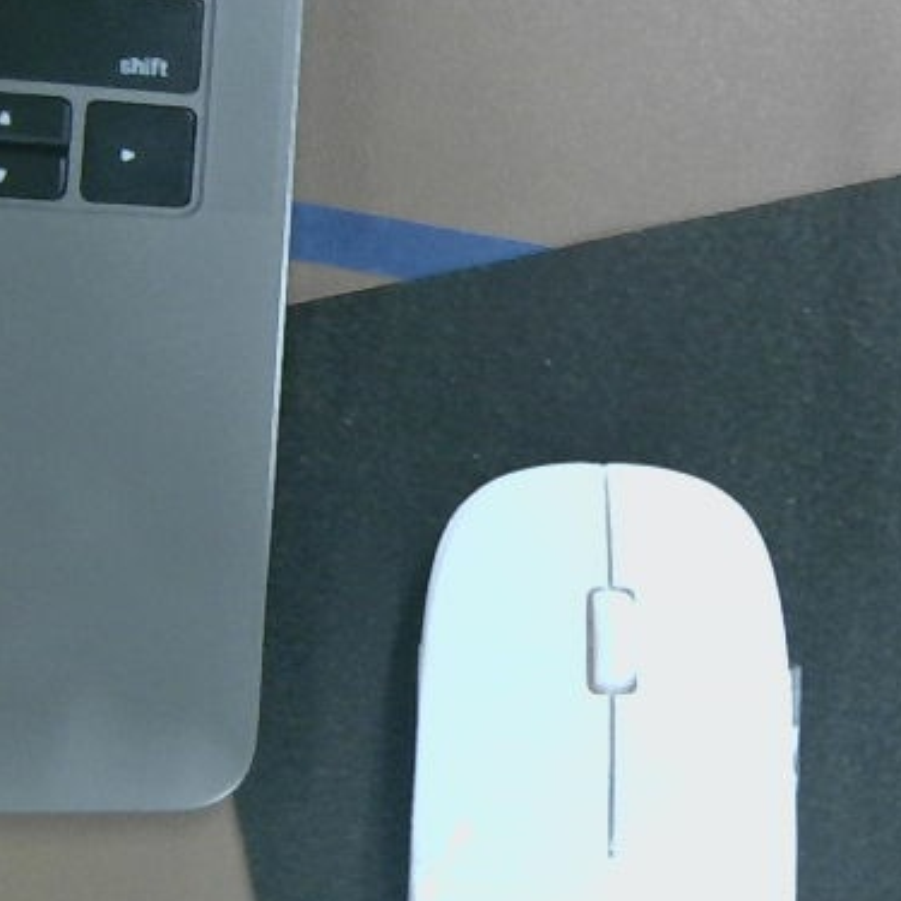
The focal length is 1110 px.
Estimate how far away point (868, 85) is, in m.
0.206
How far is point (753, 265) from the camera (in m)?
0.199
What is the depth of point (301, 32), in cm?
18.8
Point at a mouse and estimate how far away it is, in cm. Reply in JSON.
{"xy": [611, 702], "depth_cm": 16.9}
